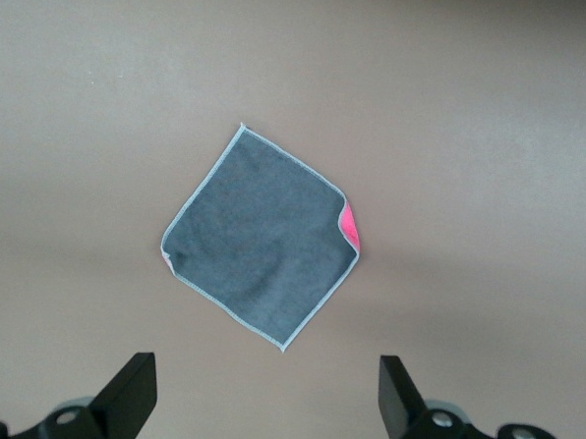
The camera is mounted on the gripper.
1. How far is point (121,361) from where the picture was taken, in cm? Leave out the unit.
56.5
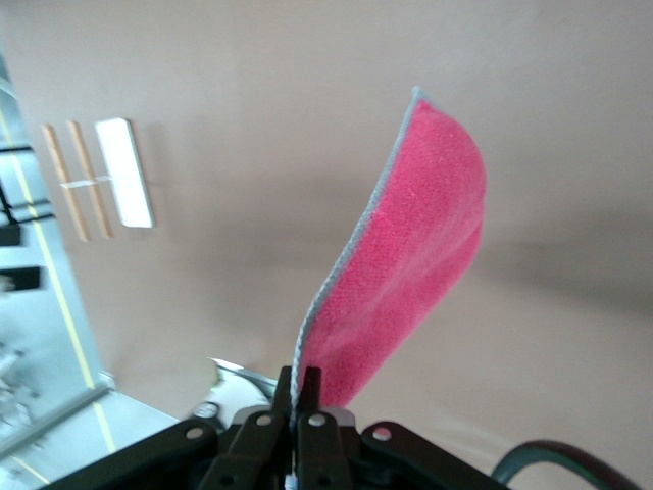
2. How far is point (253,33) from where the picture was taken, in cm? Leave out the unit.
61.3
